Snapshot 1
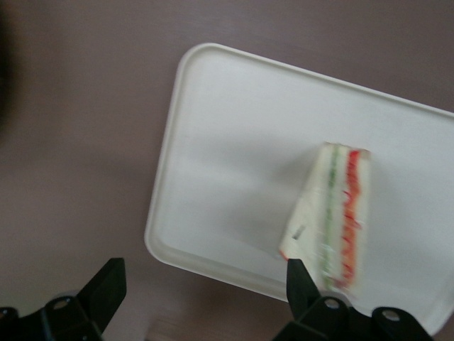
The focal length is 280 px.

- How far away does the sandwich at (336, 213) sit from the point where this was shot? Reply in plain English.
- I'd estimate 24.7 centimetres.
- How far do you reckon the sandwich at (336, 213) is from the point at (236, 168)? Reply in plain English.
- Roughly 12.0 centimetres in a straight line.
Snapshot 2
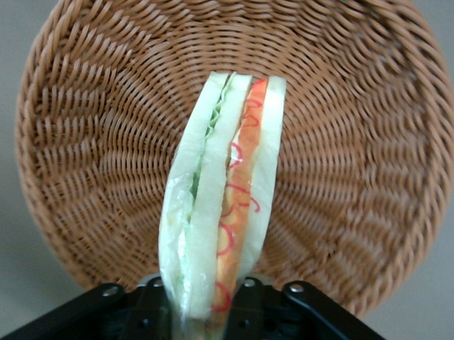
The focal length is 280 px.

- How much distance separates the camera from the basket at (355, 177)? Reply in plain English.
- I'd say 21.9 centimetres.
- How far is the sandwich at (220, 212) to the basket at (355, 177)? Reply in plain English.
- 14.8 centimetres or so.
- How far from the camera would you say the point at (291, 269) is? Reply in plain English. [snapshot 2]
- It's about 24.0 centimetres away.
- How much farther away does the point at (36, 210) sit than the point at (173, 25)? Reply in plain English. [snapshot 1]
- By about 8.9 centimetres.
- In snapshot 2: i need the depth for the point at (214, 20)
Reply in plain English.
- Somewhere near 19.9 centimetres.
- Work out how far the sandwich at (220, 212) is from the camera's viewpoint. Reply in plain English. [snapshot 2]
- 11.4 centimetres, roughly.
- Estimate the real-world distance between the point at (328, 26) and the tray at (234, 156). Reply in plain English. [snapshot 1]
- It's about 15.9 centimetres.
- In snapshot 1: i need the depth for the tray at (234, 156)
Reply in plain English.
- It's 31.1 centimetres away.
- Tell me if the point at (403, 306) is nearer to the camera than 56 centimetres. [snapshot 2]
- yep
